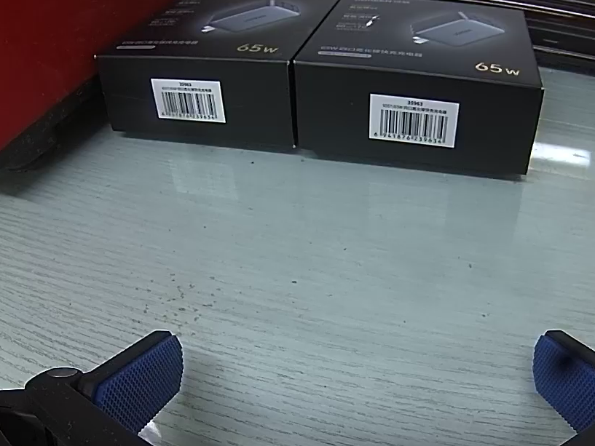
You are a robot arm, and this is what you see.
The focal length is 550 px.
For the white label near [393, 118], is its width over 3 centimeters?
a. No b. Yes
a
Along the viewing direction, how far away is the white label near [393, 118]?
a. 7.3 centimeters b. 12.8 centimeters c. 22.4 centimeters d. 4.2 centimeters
c
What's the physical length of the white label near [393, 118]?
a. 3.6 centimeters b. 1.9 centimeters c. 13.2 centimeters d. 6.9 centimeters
a
